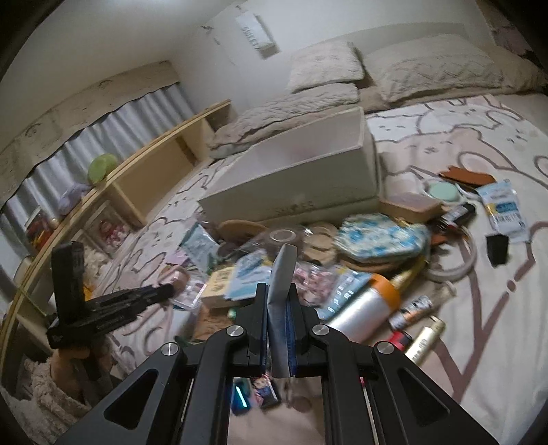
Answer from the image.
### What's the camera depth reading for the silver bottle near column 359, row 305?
about 167 millimeters

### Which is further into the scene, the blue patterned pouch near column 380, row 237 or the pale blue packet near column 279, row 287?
the blue patterned pouch

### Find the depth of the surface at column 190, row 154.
about 1295 millimeters

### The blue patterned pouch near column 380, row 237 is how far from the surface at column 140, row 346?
about 440 millimeters

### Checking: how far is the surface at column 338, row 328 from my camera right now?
about 160 millimeters

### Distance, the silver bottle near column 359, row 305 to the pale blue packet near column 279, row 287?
about 102 millimeters

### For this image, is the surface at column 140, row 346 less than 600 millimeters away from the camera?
yes

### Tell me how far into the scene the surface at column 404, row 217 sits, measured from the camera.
about 205 millimeters

